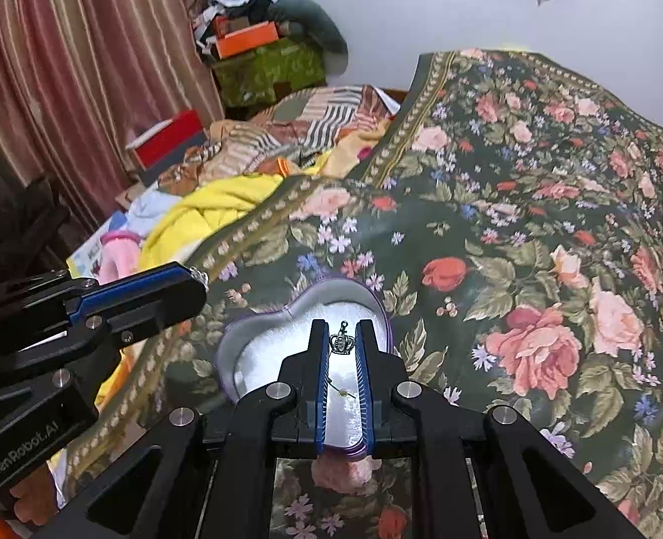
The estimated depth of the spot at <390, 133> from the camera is 44.6 centimeters.
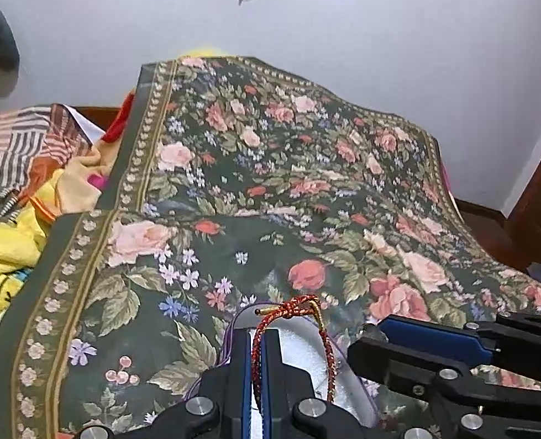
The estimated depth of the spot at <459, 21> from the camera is 125.0 centimeters.
